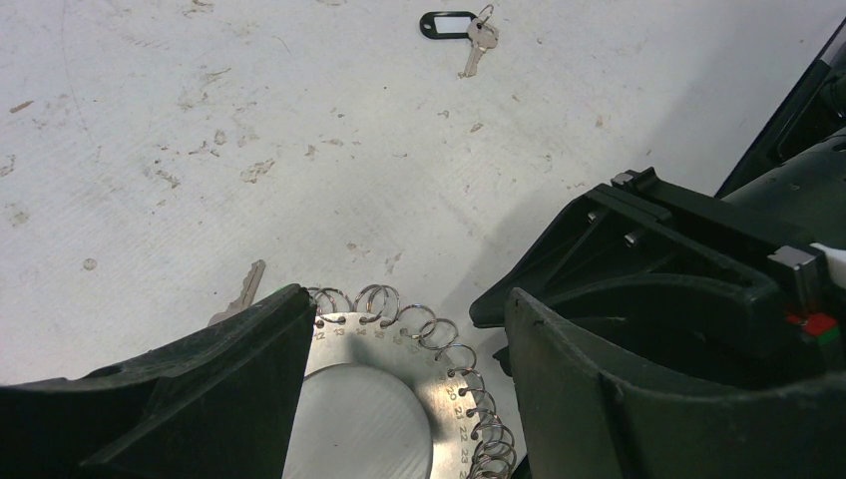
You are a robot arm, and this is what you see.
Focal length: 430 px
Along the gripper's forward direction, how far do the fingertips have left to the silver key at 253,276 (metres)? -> about 0.056 metres
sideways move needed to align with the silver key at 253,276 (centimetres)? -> 8.9 centimetres to the left
